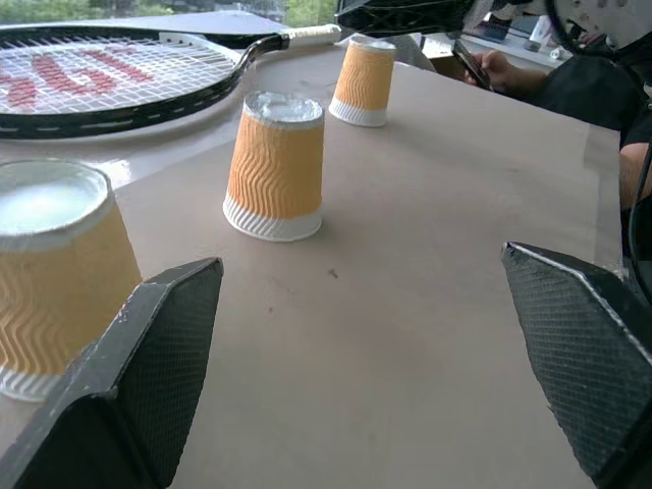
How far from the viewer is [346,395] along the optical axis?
0.19 m

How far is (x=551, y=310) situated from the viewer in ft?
0.25

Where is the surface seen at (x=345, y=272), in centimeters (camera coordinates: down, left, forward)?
(1.7, -1.3, 26.1)

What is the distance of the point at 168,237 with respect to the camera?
25.7 centimetres

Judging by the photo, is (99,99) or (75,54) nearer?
(99,99)

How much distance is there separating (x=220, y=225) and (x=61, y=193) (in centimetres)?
13.4

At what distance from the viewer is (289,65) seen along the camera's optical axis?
1.938 feet

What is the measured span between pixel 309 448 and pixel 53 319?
114 millimetres

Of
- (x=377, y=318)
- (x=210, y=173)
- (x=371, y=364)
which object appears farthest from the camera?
(x=210, y=173)

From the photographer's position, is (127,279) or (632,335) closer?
(632,335)

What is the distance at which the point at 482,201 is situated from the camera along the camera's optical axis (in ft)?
1.22

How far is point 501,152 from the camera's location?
0.48 metres

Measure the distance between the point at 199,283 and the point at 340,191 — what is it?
0.26m

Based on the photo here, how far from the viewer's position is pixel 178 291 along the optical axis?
0.247 ft

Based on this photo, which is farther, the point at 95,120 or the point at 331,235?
the point at 95,120

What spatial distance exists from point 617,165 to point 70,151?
1.977 ft

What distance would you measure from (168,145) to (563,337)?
0.35 metres

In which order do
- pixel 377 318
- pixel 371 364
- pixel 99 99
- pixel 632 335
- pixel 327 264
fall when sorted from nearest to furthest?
pixel 632 335
pixel 371 364
pixel 377 318
pixel 327 264
pixel 99 99

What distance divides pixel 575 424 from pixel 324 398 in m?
0.13

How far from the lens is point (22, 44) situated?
0.47 metres

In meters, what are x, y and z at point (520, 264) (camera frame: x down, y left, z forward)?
(0.004, -0.044, 0.091)

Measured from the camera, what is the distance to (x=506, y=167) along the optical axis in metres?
0.44

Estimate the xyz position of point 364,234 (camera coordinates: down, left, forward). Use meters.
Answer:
(-0.008, -0.028, 0.297)
